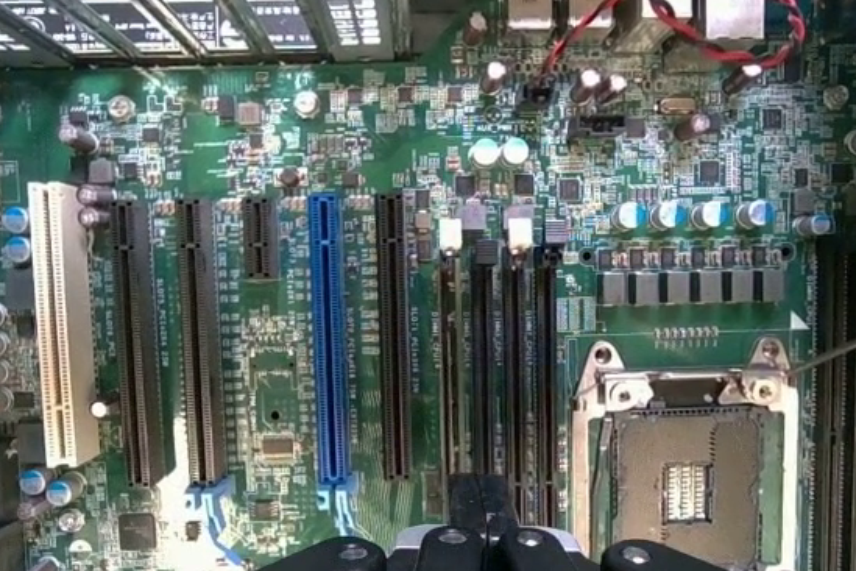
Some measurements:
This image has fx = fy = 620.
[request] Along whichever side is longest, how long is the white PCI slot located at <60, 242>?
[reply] Roughly 8.5 centimetres
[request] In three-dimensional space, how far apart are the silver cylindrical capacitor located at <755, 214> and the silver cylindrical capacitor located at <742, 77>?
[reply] Roughly 4.2 centimetres
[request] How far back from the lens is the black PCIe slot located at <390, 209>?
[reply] Roughly 19.1 centimetres
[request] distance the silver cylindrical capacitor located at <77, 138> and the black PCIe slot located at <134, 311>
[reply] Roughly 5.5 centimetres
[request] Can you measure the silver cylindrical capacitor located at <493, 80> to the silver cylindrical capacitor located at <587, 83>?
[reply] Roughly 2.9 centimetres
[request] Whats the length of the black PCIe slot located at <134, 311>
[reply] Roughly 8.8 centimetres
